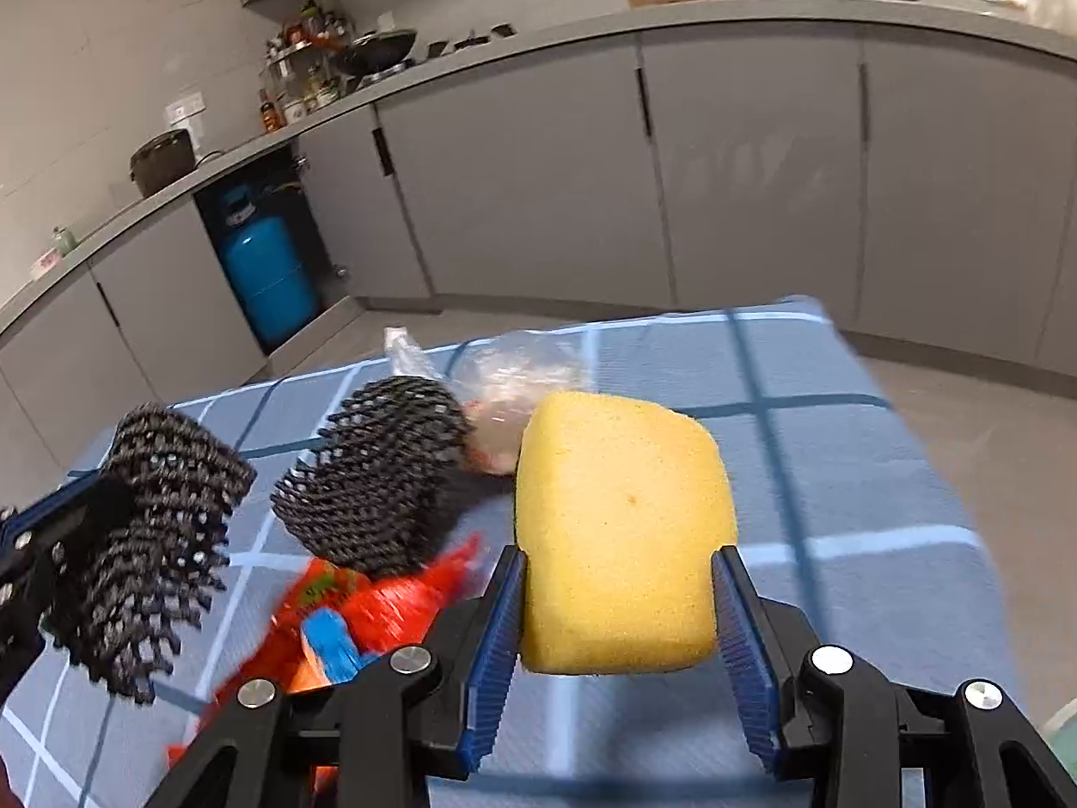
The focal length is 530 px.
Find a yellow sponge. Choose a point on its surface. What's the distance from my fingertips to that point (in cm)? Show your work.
Where the fingertips would meet: at (618, 577), depth: about 12.9 cm
Yellow sponge: at (625, 503), depth: about 12.3 cm
Ahead = object depth - fingertip depth = 12.3 - 12.9 = -0.6 cm
Right of the fingertips: about 0.1 cm
Down from the fingertips: about -2.0 cm
Straight-line distance = sqrt(ahead^2 + right^2 + down^2) = sqrt((-0.6)^2 + 0.1^2 + (-2.0)^2) = 2.1 cm
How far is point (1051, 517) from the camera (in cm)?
71.2
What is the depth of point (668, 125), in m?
0.95
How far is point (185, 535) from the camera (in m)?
0.13
